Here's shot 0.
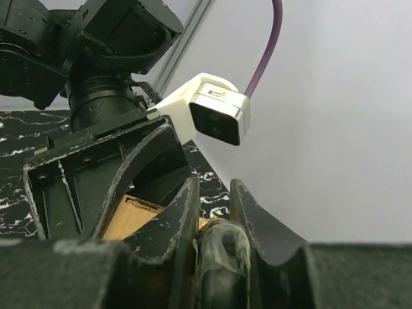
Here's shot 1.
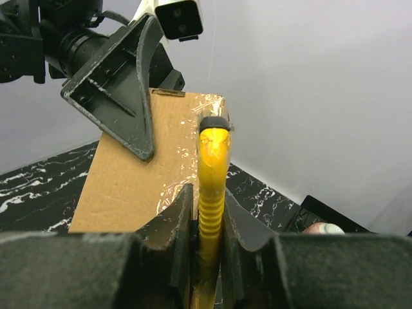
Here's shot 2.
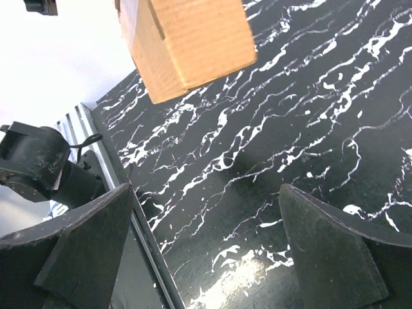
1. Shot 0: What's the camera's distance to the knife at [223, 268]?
7.2 cm
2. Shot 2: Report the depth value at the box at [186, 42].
14.1 cm
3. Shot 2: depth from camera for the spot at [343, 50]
35.3 cm
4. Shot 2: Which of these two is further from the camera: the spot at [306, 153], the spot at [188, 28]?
the spot at [306, 153]
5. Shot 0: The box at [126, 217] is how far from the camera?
21.8 cm
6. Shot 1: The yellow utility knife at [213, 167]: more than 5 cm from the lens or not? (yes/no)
yes
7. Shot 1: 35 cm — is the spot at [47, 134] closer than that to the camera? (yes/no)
no
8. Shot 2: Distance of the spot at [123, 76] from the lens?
60.7 cm
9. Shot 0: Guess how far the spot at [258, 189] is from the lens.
84.8 cm
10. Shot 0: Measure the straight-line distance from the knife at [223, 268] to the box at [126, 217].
15.7 cm
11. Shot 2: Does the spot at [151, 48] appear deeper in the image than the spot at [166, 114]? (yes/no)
no
